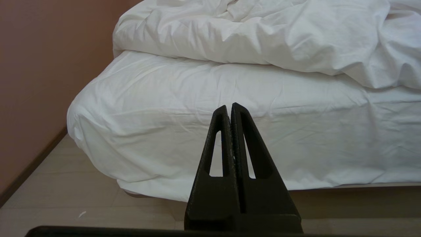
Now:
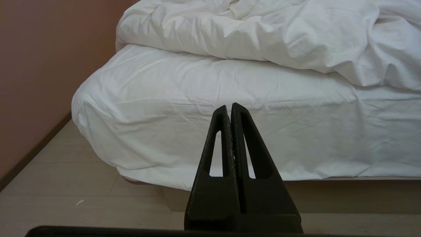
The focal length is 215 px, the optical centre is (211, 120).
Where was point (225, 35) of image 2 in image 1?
[223, 39]
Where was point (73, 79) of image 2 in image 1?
[73, 87]
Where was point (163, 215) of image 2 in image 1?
[168, 225]
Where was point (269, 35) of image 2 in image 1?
[270, 37]
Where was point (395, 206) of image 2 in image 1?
[410, 210]
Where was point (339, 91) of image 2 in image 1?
[349, 95]
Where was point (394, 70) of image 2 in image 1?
[409, 70]
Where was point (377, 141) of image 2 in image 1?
[391, 145]
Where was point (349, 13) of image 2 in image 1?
[357, 11]
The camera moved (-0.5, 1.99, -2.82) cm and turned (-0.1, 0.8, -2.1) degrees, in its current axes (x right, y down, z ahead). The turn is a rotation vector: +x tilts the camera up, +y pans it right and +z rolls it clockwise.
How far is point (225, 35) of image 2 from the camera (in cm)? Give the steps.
In image 1: (223, 39)
Lens distortion: small
With the camera's turn undone = (223, 39) rotated by (0.1, -0.8, 2.1) degrees = (223, 39)
Shift in y = 39 - 35 = 4 px, too small to triangulate
Depth by eye ~ 49.6 cm
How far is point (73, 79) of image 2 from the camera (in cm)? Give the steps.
In image 1: (73, 87)
Lens distortion: small
With the camera's turn undone = (73, 87) rotated by (0.1, -0.8, 2.1) degrees = (70, 81)
Shift in x = 70 - 73 = -3 px, too small to triangulate
Depth by eye ~ 150.3 cm
